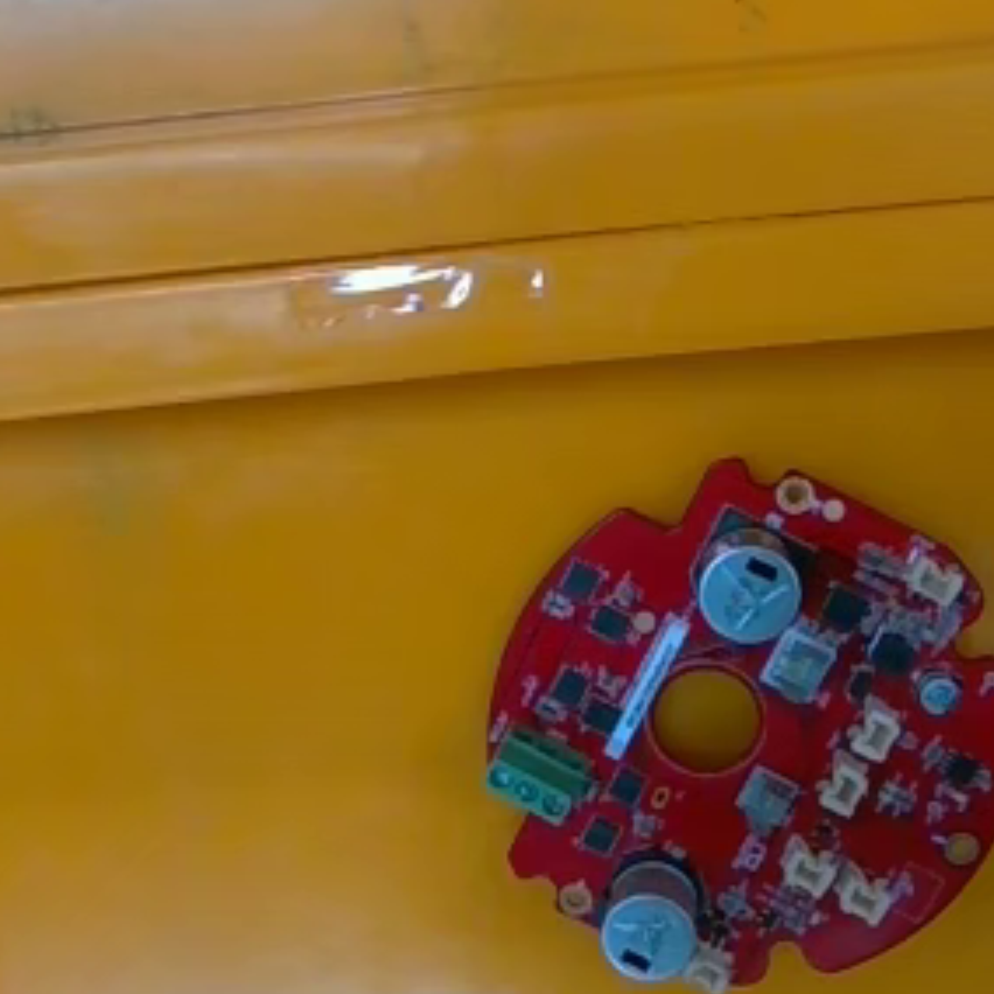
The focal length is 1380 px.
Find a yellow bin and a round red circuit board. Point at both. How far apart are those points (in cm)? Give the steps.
Yellow bin: pixel (946, 19), depth ≈ 21.6 cm
Round red circuit board: pixel (869, 775), depth ≈ 23.7 cm
Offset in the image plane ≈ 12.3 cm
Depth offset = 23.7 - 21.6 = 2.1 cm
Total distance = √(offset in the image plane² + depth offset²) = √(12.3² + 2.1²) = 12.5 cm
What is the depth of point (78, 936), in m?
0.26
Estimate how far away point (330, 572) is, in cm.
24.2
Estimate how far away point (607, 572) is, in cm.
23.8
